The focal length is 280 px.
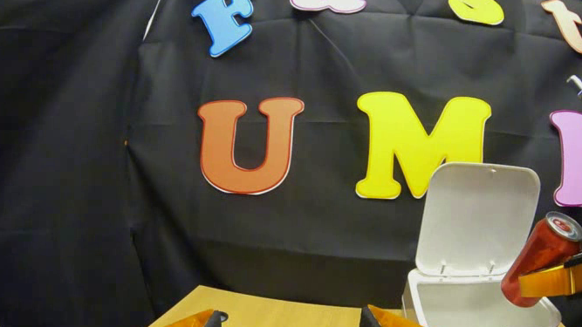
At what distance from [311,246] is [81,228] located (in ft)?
2.066

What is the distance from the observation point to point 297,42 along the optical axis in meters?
0.626

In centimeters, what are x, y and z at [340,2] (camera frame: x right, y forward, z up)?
(12.1, 59.2, 47.1)

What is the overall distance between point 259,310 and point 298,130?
472mm

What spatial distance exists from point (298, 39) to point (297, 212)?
0.472m

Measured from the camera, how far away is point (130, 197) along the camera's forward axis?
727 millimetres

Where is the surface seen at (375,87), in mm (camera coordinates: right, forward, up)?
(182, 573, 193)

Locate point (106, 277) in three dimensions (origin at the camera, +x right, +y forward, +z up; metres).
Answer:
(-0.554, 0.631, -0.362)

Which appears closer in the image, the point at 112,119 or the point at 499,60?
the point at 499,60

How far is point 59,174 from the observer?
556mm

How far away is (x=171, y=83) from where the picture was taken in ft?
2.304

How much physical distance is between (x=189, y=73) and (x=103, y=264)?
2.176 ft

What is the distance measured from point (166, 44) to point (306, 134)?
54.4 centimetres

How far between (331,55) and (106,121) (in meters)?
0.639

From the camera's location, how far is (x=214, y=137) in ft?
2.185

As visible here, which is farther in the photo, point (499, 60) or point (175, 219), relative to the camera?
point (175, 219)

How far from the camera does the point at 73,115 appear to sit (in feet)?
1.941

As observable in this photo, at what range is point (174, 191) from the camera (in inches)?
27.13

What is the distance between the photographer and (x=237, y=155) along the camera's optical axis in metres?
0.654

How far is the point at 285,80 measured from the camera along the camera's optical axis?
63.0cm
